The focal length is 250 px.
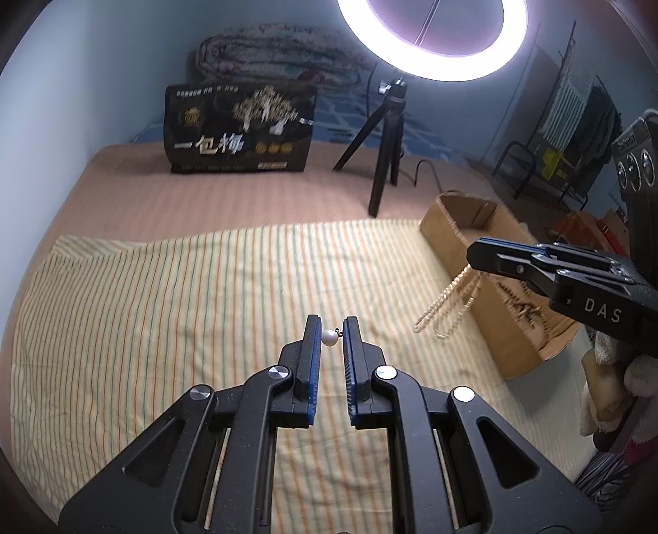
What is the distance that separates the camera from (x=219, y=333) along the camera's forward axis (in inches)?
8.06

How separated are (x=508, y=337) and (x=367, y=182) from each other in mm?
337

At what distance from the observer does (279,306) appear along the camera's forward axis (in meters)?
0.24

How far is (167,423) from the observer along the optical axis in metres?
0.05

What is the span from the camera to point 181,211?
0.965 feet

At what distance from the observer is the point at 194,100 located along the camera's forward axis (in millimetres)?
279

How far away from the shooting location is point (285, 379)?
2.83 inches

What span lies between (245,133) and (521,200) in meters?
2.04

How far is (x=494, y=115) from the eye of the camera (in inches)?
58.86

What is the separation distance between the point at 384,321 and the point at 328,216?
16.6 cm

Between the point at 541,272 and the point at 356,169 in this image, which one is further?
the point at 356,169

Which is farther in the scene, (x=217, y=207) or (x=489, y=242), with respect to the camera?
(x=217, y=207)

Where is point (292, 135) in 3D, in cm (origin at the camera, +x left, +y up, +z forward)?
(5.7, 19.1, 35.5)

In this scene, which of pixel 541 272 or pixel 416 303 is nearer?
pixel 541 272

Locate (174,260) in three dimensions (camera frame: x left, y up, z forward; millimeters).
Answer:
(170, -1, 240)

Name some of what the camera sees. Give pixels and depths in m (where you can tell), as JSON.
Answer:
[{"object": "cream pearl necklace", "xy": [448, 304]}, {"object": "small white pearl earring", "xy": [328, 337]}, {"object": "yellow striped cloth", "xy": [165, 308], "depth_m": 0.203}]

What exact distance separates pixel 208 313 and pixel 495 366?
316 mm

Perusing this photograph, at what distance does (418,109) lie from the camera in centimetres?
149.0
